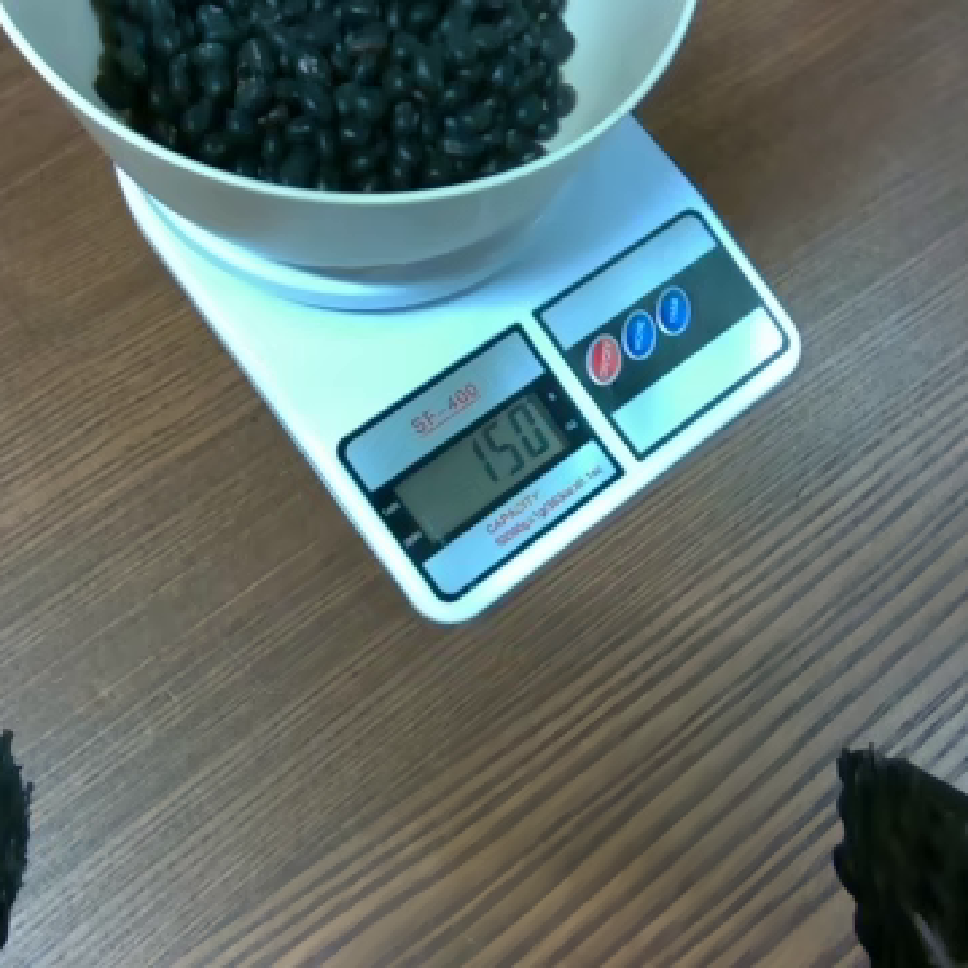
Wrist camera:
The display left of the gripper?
no
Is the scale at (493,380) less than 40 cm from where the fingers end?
yes
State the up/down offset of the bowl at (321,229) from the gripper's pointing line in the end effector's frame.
up 4.0 cm
